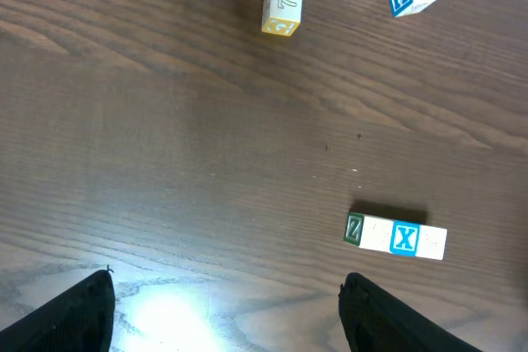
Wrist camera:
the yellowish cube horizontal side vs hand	right
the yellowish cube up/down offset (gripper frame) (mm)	78 up
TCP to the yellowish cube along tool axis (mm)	246
